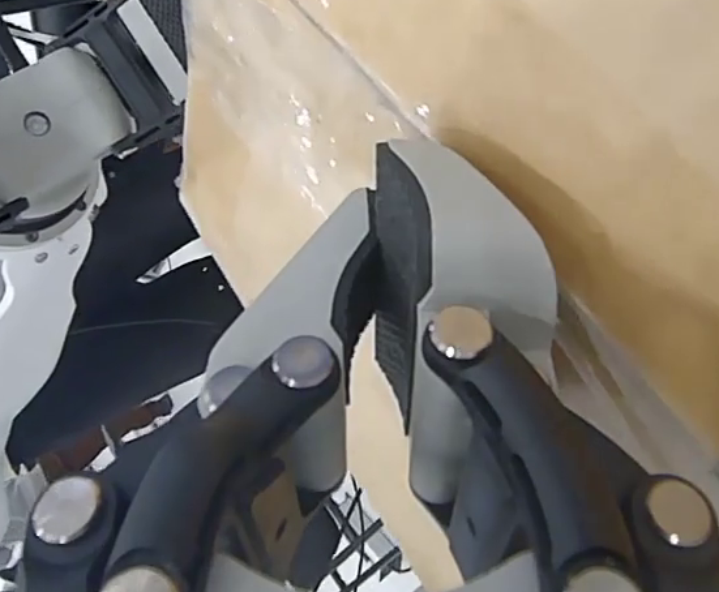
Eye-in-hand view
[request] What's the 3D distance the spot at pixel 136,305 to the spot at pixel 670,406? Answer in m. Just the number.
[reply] 0.859
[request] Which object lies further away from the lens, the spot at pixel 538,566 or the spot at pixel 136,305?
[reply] spot at pixel 136,305
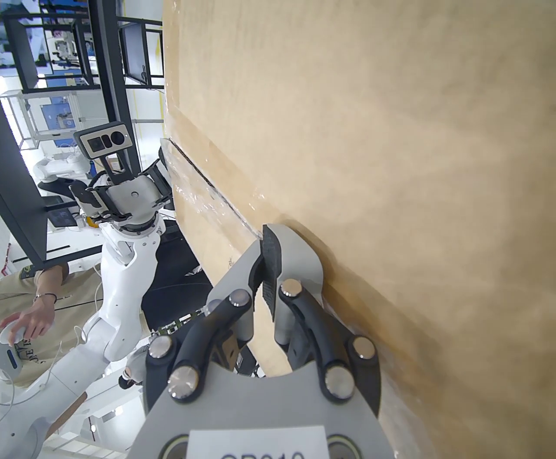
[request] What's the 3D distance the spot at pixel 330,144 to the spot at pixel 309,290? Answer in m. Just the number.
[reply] 0.059
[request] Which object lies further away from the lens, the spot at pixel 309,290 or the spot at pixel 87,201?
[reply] spot at pixel 87,201
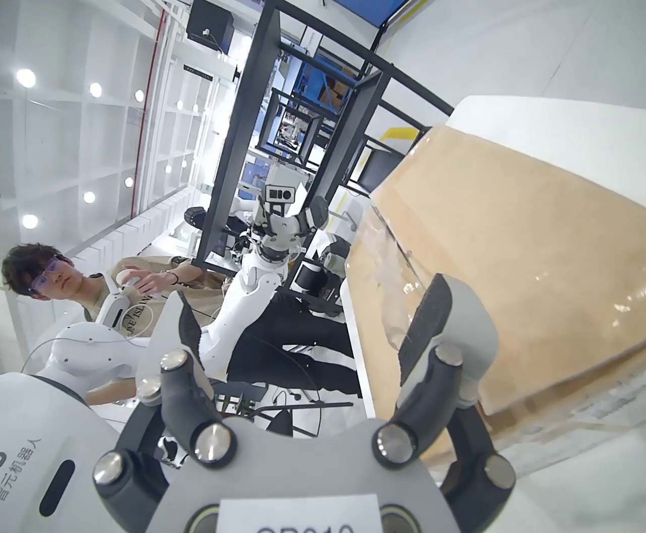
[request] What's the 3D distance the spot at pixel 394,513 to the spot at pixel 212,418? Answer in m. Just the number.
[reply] 0.046
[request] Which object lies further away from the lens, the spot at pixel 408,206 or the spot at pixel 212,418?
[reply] spot at pixel 408,206
